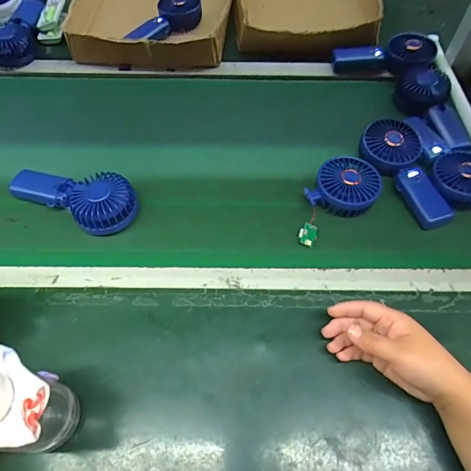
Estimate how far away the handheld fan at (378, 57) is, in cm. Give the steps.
Edge pixels: (333, 69), (435, 45)
Actual size ≈ 19.3 cm
Apparent size = sqrt((435 - 333)^2 + (69 - 45)^2) = 105 px
Focal length ≈ 380 px
Depth = focal length * actual size / apparent size = 380 * 19.3 / 105 = 69.8 cm
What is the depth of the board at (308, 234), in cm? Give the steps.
Edge pixels: (312, 224), (303, 245)
Actual size ≈ 3.2 cm
Apparent size = sqrt((312 - 303)^2 + (245 - 224)^2) = 23 px
Depth = focal length * actual size / apparent size = 380 * 3.2 / 23 = 52.9 cm
